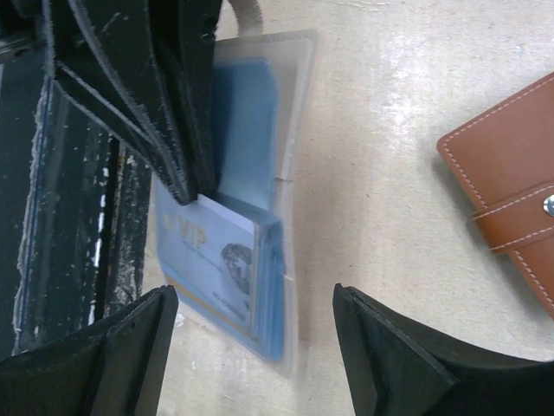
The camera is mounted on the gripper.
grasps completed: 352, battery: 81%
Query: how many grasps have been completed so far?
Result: 352 grasps
Query: Could you estimate how far the spot at pixel (396, 308) is from the camera in mm?
Result: 203
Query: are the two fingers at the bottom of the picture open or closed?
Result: open, with a gap between them
Query: What's the as-the-crow-flies distance from the spot at pixel (503, 338) to the brown wallet near (544, 209) in mm?
Result: 67
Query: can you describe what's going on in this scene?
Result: a black mechanical gripper in the upper left reaches down to a blue card in a clear sleeve, over a pale speckled surface. a brown item with light stitching and a metal snap sits at the right edge. two dark gripper fingers poke in from the bottom.
Query: Need depth of the brown wallet near (544, 209) from the camera. I need it in mm.
Result: 167
Query: dist the spot at pixel (35, 121) to the spot at pixel (260, 326) in mm?
Result: 238
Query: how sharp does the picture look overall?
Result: it's a bit soft and blurry, especially around the objects closest to the camera.
